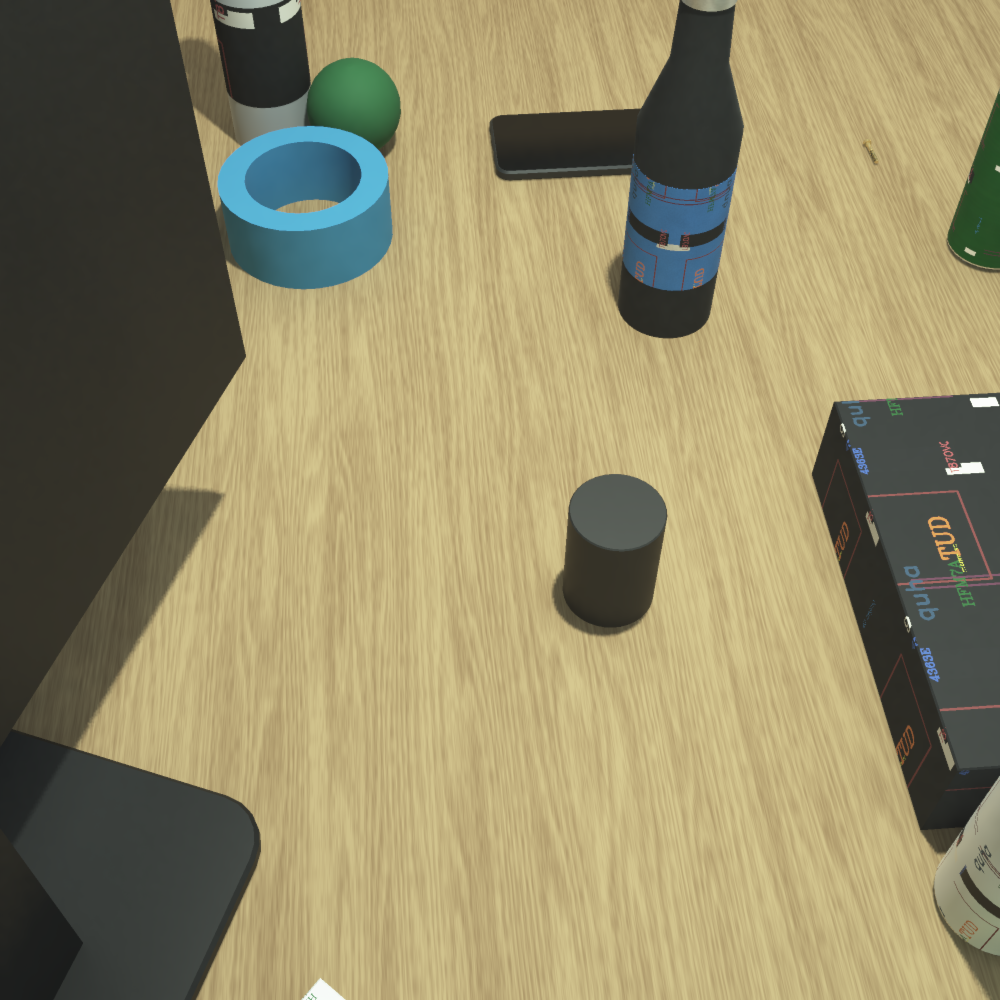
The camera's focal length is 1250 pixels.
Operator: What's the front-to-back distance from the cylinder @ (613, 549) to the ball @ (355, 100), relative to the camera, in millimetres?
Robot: 255
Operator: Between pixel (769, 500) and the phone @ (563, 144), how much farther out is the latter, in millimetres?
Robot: 196
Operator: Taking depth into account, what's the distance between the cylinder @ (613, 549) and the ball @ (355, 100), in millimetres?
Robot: 421
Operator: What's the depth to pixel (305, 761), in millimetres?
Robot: 608
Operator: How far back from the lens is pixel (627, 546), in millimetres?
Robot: 605
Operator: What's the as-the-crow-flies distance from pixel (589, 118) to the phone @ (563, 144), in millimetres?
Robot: 38
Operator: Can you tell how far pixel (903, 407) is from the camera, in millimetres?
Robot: 672
